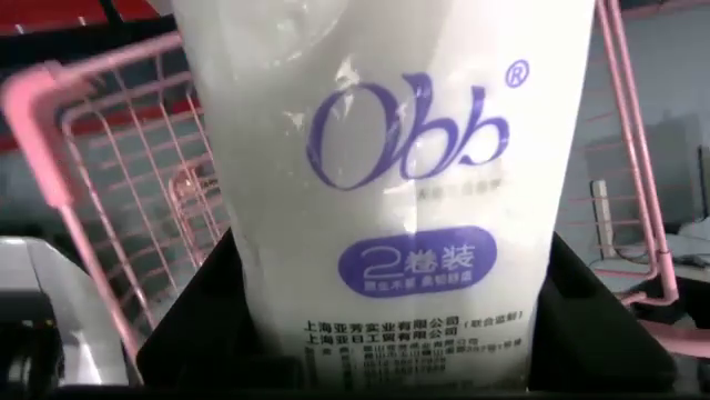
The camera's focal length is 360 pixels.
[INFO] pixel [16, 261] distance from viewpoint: 61 cm
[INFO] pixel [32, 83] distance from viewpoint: 21 cm
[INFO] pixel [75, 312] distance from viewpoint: 66 cm
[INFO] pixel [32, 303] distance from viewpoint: 63 cm
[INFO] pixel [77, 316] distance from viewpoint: 66 cm
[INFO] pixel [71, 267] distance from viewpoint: 65 cm
